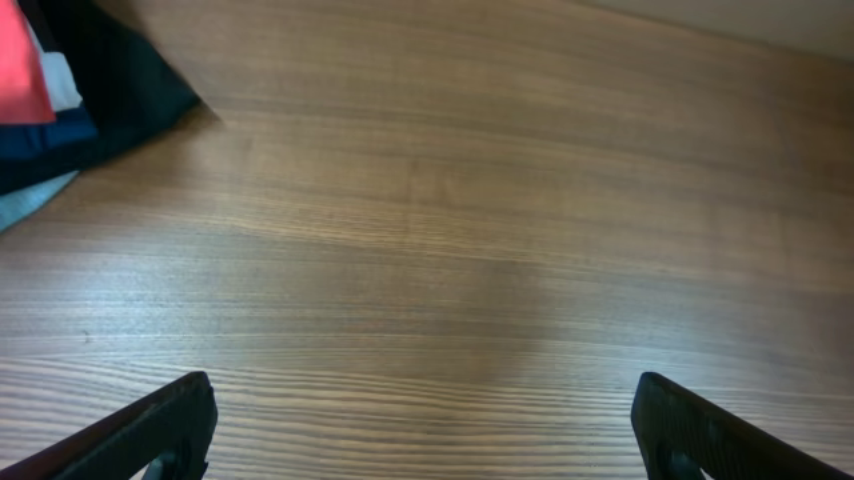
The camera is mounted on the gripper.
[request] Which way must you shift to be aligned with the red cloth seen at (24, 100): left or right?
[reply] The red cloth seen at (24, 100)? left.
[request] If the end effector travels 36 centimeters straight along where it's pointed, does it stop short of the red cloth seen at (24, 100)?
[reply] no
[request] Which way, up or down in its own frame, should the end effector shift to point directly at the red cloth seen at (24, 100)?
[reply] You'd move up.
